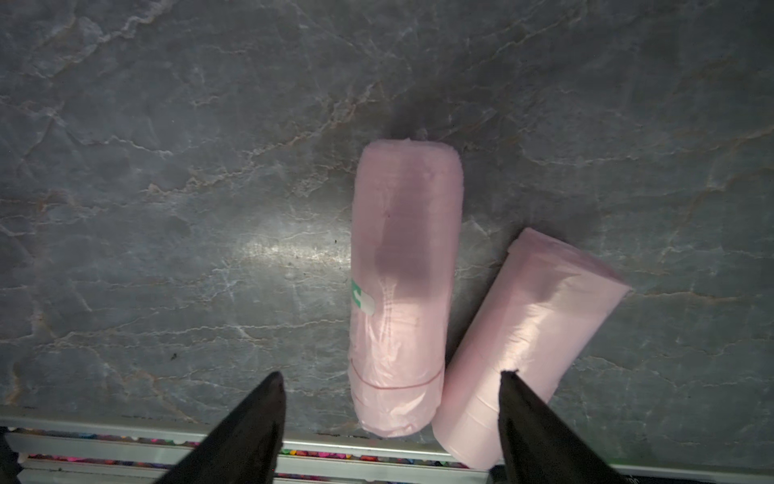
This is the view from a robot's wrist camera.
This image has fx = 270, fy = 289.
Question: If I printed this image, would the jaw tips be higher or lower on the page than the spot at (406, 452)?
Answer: higher

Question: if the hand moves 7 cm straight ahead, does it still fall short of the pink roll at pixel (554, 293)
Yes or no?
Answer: no

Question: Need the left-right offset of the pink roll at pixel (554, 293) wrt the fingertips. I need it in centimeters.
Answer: right: 7

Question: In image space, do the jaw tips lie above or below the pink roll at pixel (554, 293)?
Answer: below

